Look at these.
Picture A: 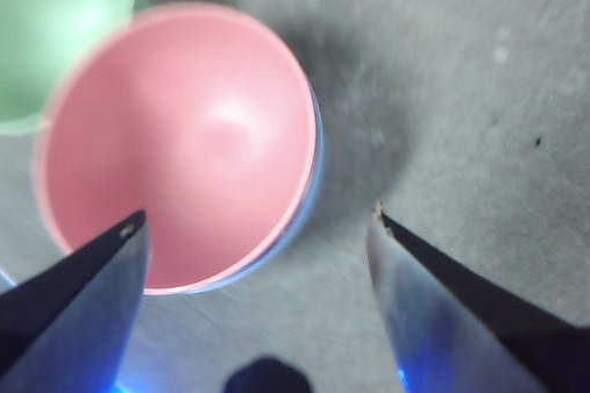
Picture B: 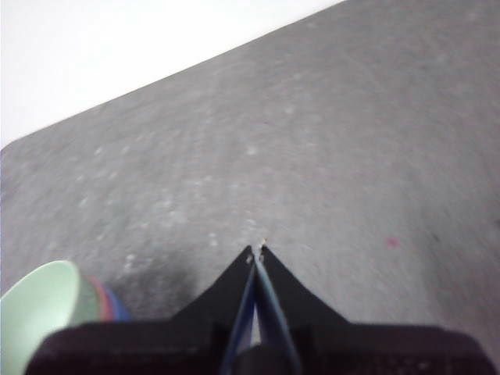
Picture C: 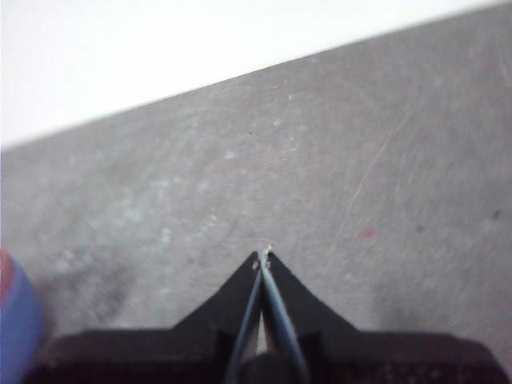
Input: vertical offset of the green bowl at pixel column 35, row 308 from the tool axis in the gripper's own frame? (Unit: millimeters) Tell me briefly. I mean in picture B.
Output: 168 mm down in the wrist view.
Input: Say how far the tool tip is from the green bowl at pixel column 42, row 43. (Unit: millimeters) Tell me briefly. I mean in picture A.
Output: I'd put it at 342 mm.
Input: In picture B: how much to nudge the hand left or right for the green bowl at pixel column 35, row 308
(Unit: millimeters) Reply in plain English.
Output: 219 mm to the left to line up with the green bowl at pixel column 35, row 308.
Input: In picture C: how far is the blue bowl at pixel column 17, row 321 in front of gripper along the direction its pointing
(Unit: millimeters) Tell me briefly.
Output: Something like 80 mm.
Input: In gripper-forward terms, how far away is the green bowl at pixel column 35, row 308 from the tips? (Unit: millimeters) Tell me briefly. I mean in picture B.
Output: About 168 mm.
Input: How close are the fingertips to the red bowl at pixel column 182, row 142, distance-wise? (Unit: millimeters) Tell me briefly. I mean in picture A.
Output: 222 mm from the fingertips.
